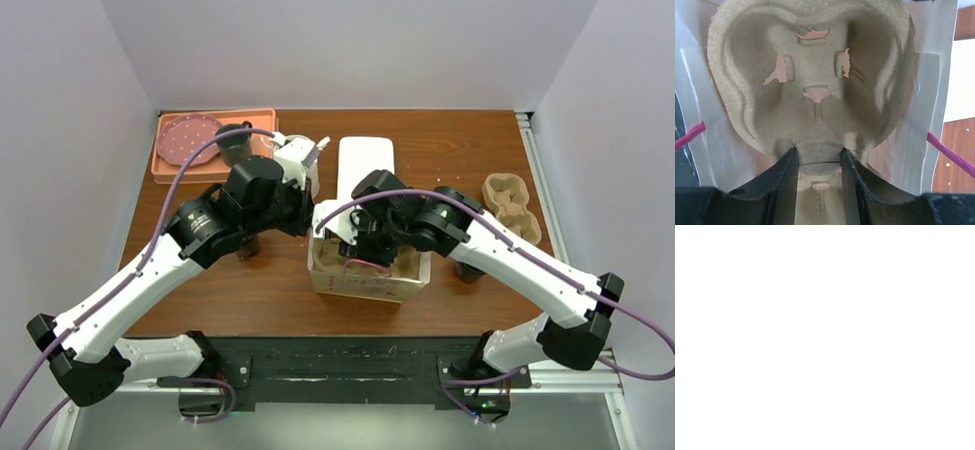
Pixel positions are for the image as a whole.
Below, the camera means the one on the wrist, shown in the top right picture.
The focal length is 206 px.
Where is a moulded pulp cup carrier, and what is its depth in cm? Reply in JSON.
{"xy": [813, 73], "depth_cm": 14.7}
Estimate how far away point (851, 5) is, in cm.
9.7
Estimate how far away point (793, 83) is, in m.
0.150
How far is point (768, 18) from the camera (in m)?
0.105
